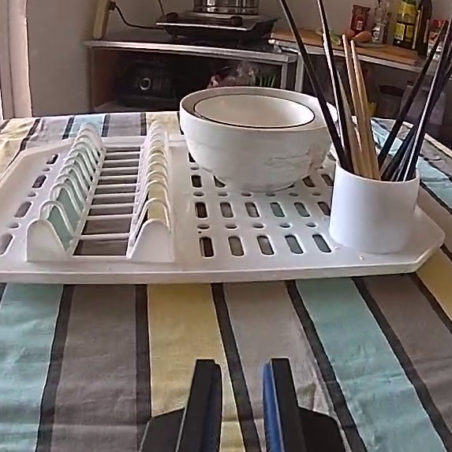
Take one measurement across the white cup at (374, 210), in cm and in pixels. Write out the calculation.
Actual span: about 6.6 cm
Endpoints: (331, 205), (414, 216)
Span in the image = sqrt((414 - 331)^2 + (216 - 205)^2) = 84 px
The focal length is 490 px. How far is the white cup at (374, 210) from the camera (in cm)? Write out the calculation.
Depth = focal length * actual span / span in the image = 490 * 6.6 / 84 = 38.5 cm
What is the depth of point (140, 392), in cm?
24.9
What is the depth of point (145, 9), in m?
1.755
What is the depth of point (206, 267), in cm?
34.0
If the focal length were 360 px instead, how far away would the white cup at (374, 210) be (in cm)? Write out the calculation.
Depth = focal length * actual span / span in the image = 360 * 6.6 / 84 = 28.3 cm
